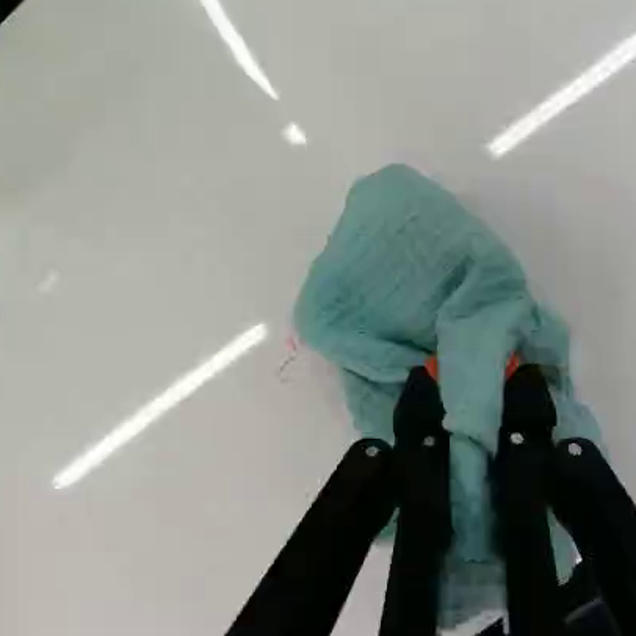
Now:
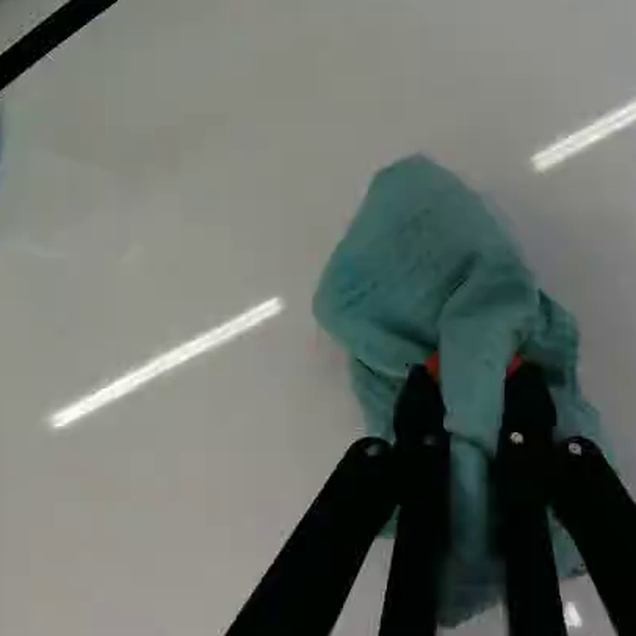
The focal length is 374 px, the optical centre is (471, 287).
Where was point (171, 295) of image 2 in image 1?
[42, 295]
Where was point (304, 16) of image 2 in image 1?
[132, 26]
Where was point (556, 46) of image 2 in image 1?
[344, 13]
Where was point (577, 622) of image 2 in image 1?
hidden
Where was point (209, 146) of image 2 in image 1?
[61, 156]
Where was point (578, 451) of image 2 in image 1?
on the gripper
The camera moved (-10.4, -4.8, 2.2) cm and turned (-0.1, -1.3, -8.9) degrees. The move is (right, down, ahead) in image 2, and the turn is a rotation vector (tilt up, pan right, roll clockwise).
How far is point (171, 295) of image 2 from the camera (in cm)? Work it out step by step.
In image 1: (42, 295)
Lens distortion: too large to triangulate
Depth: about 24.9 cm
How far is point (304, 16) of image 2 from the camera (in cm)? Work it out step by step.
In image 1: (132, 26)
Lens distortion: too large to triangulate
Depth: about 26.2 cm
